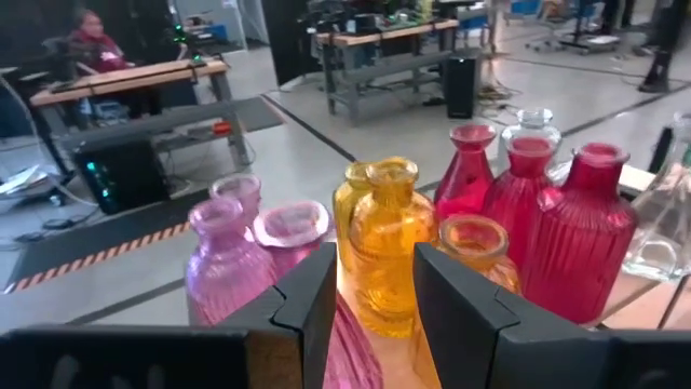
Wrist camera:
the yellow vase at 394,223 forward distance from tips along the approach axis (centimeters) ... 11.1
the red vase at 586,220 L/R of the gripper ... right
lateral gap from the jaws to the pink vase at 294,227 (centimeters; use signs: + is left) ... 3.3
the yellow vase at 394,223 side relative to gripper (left/right) ... right
fingertip plane to the pink vase at 294,227 (centimeters) ... 4.0
